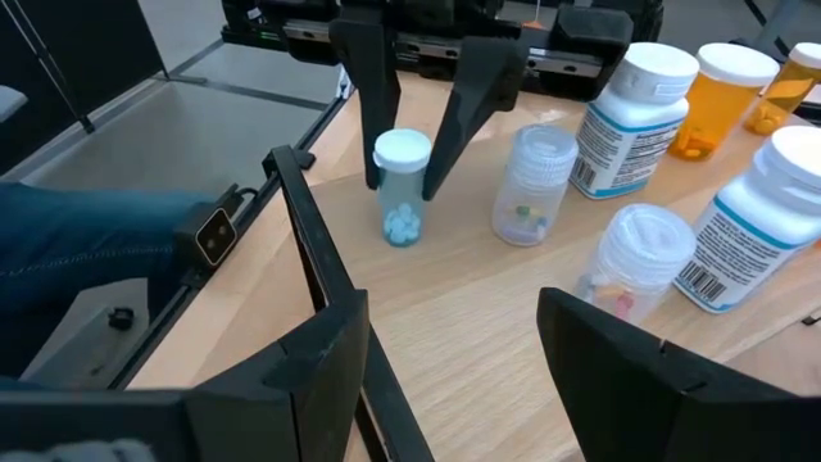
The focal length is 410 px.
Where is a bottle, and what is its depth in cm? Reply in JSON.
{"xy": [636, 113], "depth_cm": 21.6}
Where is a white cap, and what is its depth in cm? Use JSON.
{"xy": [739, 66], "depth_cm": 24.7}
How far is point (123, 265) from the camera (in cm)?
73.5
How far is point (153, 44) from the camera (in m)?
2.122
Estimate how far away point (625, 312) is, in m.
0.168
